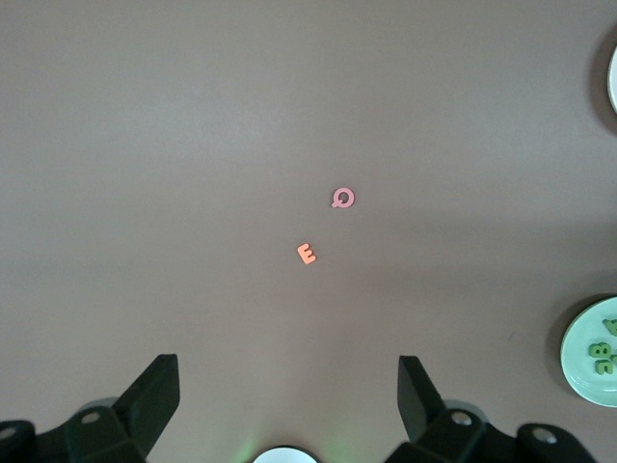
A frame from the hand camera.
[request] Please report the distance between the lens and the spot at pixel (208, 120). (Unit: inches)
[reply] 23.8
[request] Answer this for the image: the spot at pixel (50, 427) closer to the camera than the spot at pixel (527, 190)?
[reply] no
[request] Any idea how far the spot at pixel (302, 362) is from the spot at pixel (93, 150), in inches?
[reply] 20.2
[request] What distance separates the spot at pixel (302, 362) from the camera, in inches?
[reply] 26.5
[request] What's the 3D distance the spot at pixel (208, 120) to the spot at pixel (583, 319), in inches?
[reply] 27.9
[request] In this picture, how far from the camera is the spot at pixel (55, 123), in inches?
[reply] 24.4
[request] What's the distance to the spot at pixel (93, 150) from the camera position, in inches?
[reply] 24.6
[request] Work out how far the spot at pixel (583, 319) is from the camera's viewpoint. (Unit: inches)
[reply] 24.7
